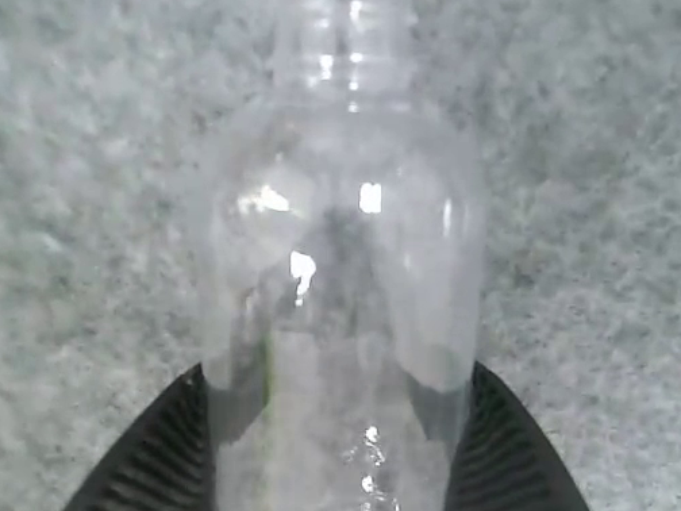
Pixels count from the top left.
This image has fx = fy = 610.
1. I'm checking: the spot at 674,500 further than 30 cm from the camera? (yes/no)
No
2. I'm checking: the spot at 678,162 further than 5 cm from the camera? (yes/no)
Yes
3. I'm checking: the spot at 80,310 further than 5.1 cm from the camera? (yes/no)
Yes
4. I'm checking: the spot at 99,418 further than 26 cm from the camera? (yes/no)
No
